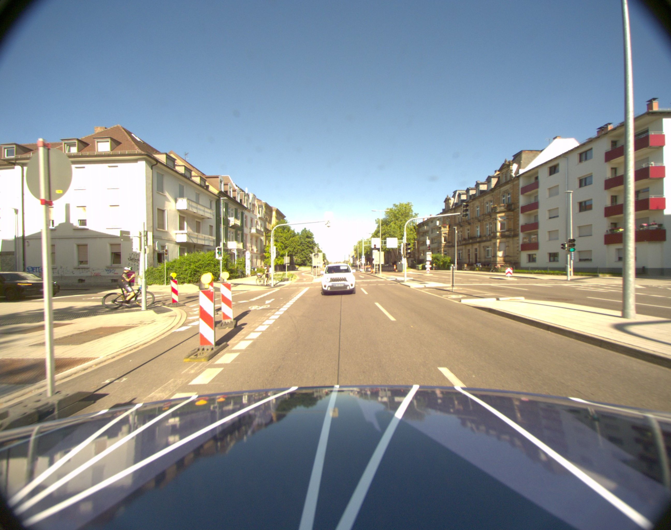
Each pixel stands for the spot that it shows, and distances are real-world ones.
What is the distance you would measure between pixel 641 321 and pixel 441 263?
52.5 m

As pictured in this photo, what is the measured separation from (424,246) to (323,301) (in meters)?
63.7

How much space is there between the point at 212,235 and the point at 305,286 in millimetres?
20289

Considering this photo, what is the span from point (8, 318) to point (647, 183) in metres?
42.6

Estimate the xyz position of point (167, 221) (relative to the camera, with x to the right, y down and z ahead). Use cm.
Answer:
(-1691, -457, 2358)

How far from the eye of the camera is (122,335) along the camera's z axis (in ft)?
20.5

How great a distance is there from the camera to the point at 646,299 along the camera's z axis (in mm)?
10258

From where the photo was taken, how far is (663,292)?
40.9ft

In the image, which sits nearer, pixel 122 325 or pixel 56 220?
pixel 122 325

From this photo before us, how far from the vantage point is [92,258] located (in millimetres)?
21283

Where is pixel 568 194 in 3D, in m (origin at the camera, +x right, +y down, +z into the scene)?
(27.14, -8.53, 27.55)

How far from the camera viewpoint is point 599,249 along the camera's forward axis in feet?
80.0

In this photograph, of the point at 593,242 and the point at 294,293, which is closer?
the point at 294,293

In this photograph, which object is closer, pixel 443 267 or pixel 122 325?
pixel 122 325

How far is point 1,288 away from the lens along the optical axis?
13.3 m

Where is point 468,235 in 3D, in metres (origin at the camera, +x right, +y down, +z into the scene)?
(27.46, -6.78, 49.12)

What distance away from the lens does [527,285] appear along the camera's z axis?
17499 mm

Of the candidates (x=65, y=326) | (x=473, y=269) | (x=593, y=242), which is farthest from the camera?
(x=473, y=269)

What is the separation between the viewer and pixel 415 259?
77.0 metres

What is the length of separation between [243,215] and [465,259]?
4489 centimetres

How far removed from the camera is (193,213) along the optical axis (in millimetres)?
27301

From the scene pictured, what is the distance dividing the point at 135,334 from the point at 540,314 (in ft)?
36.6

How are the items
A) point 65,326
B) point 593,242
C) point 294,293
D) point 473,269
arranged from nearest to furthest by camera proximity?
point 65,326
point 294,293
point 593,242
point 473,269
